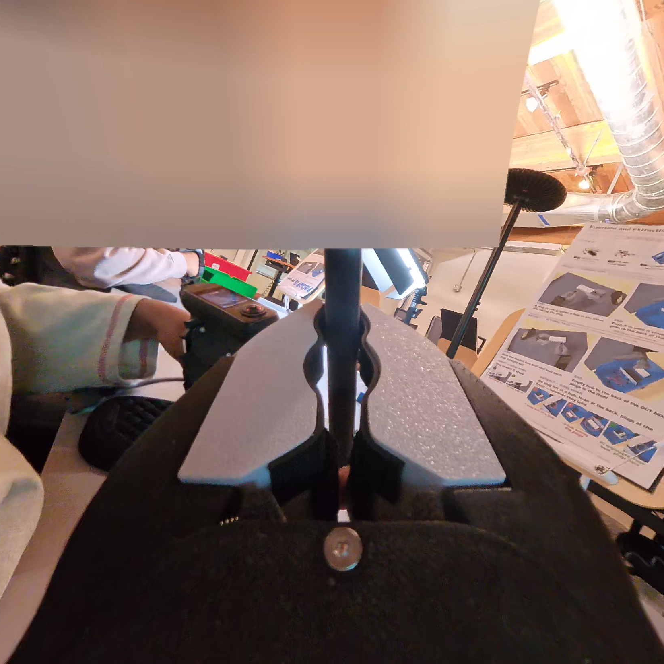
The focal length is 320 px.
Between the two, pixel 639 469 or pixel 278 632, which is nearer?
pixel 278 632

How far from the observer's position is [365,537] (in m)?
0.052

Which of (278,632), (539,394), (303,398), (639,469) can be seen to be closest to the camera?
(278,632)

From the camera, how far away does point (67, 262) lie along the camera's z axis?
78.0cm

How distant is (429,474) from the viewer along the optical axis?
0.065m

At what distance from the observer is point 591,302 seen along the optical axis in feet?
1.841

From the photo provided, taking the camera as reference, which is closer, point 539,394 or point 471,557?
point 471,557

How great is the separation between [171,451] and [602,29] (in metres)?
2.468

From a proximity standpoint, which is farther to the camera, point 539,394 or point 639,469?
point 539,394

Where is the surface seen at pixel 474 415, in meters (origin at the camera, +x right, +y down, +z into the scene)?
(0.034, 0.020, 0.077)

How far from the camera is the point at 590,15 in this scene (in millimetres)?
1456

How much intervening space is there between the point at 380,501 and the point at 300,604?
0.051 m

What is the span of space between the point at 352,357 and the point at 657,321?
2.013 feet

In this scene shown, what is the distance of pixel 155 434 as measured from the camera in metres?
0.074

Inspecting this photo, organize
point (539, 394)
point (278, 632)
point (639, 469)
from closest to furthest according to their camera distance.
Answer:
point (278, 632), point (639, 469), point (539, 394)

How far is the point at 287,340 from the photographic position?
103 mm

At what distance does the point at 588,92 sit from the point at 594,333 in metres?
3.453

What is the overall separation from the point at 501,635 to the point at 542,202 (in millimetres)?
2136

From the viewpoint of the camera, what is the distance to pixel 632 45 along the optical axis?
5.123 ft

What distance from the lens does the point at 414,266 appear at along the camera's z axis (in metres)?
1.014

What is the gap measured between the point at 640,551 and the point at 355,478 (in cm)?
214.1

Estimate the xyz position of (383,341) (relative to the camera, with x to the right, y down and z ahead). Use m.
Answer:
(0.016, 0.003, 0.102)

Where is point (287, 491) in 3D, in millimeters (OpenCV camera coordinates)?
(-10, 35, 72)
